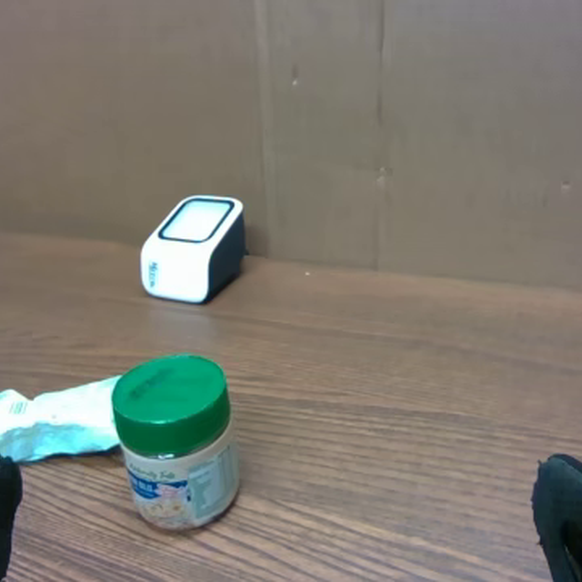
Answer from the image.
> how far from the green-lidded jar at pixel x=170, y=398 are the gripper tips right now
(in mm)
209
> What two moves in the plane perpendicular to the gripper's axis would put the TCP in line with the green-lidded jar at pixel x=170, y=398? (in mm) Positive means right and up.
-66, -106
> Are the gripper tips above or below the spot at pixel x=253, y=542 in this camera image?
above
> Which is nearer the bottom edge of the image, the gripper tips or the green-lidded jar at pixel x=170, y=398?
the gripper tips
